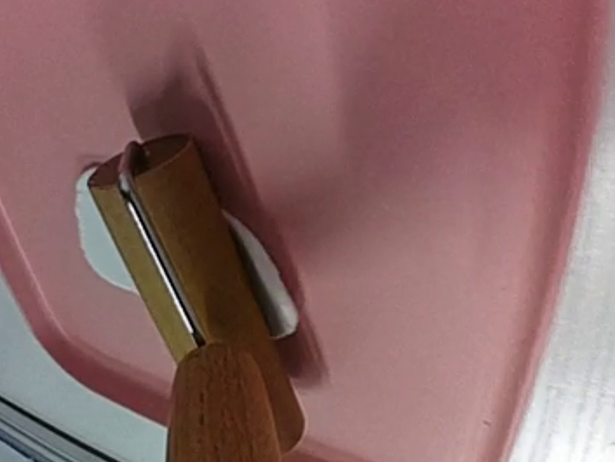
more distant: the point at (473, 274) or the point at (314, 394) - the point at (314, 394)
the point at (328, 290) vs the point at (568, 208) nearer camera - the point at (568, 208)
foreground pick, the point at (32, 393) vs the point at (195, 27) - the point at (195, 27)
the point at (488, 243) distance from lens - 135 mm
